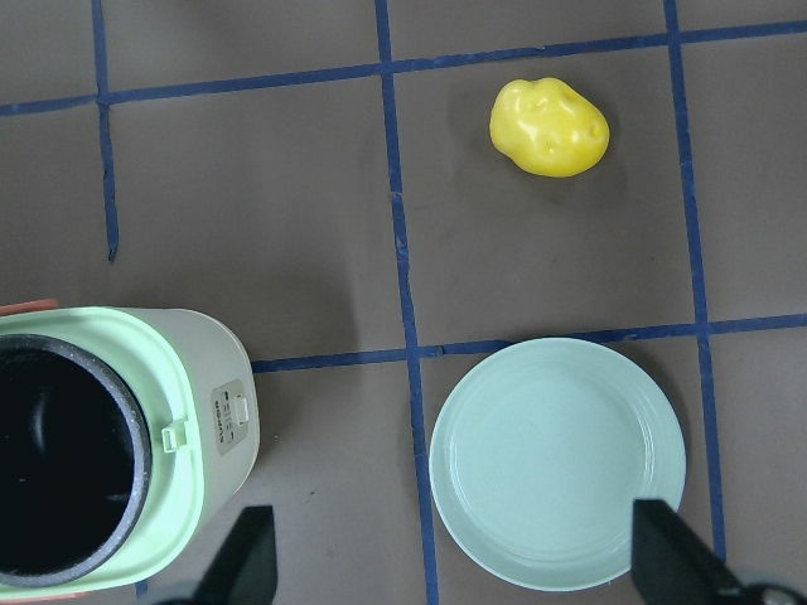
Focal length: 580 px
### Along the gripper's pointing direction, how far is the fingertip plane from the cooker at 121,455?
27.5 centimeters

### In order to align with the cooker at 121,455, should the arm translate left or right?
left

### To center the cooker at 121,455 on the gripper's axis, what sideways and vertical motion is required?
22.8 centimeters left, 8.3 centimeters down

